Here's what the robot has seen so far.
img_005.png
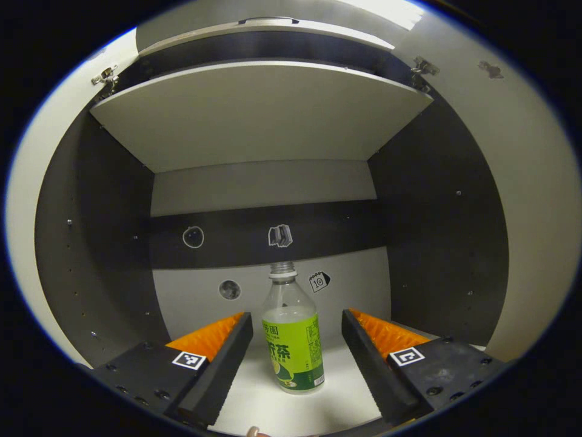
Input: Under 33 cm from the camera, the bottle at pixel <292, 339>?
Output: Yes
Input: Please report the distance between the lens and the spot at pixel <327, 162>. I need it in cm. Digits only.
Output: 40.8
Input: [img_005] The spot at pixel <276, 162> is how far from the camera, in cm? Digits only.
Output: 39.1
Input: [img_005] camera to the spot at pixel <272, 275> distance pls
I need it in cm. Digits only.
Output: 18.9
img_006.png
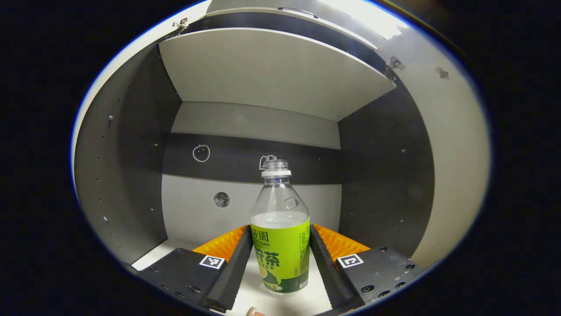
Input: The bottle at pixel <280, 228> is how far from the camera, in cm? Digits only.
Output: 10.3
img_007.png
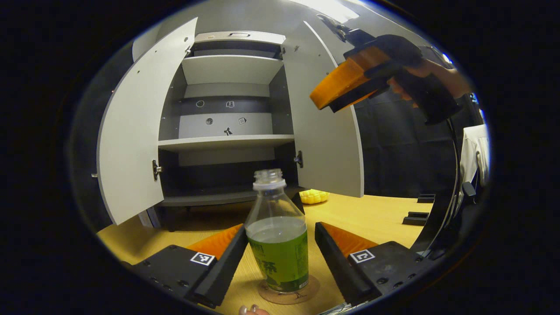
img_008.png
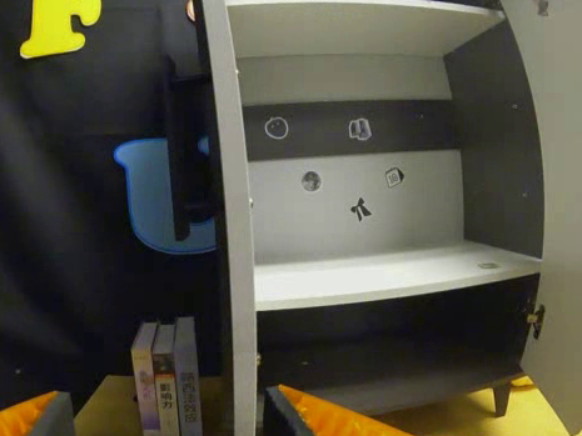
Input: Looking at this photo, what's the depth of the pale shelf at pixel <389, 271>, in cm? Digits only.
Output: 64.2
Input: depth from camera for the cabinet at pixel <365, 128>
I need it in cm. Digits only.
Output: 78.1
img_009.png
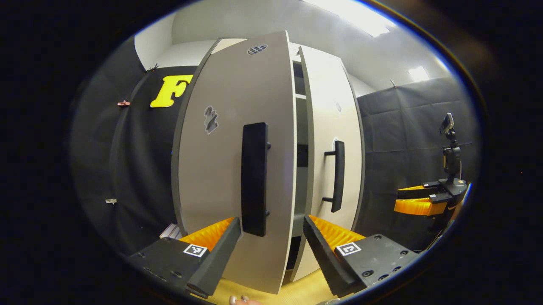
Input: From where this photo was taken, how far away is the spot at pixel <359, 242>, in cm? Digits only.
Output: 6.2
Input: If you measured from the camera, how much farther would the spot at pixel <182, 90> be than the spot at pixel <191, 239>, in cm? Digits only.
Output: 61.6
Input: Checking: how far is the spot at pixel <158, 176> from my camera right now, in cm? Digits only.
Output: 60.8
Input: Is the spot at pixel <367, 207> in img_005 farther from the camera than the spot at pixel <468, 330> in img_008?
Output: No
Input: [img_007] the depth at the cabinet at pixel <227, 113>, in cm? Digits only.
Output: 66.5
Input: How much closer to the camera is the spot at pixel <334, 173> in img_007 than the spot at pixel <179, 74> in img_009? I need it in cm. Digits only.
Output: 34.0
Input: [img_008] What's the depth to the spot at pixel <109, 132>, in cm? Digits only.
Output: 84.2
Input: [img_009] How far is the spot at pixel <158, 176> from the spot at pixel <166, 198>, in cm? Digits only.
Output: 16.7
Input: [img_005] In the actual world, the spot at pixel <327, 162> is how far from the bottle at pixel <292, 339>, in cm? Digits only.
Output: 38.2
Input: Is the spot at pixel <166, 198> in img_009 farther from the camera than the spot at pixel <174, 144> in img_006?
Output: Yes
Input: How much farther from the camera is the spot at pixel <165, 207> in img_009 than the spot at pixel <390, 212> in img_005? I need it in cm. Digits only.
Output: 23.3
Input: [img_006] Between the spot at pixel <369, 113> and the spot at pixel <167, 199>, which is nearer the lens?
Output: spot at pixel <167, 199>
